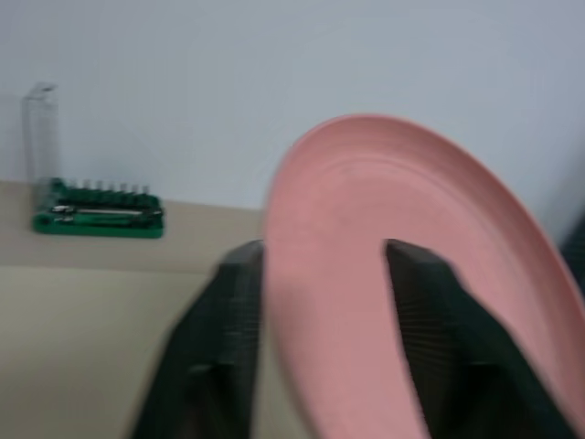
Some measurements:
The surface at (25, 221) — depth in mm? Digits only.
452
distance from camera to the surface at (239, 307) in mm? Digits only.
71
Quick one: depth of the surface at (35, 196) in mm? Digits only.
489
